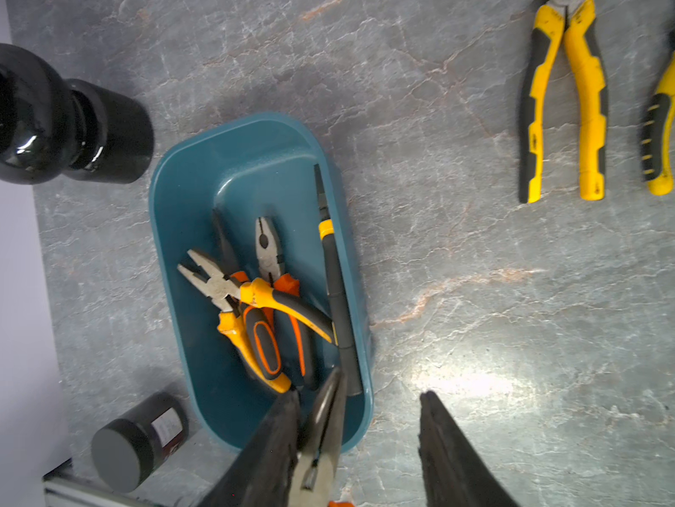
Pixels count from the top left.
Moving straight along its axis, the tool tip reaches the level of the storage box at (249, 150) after 20.0 centimetres.
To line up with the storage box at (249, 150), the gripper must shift left.
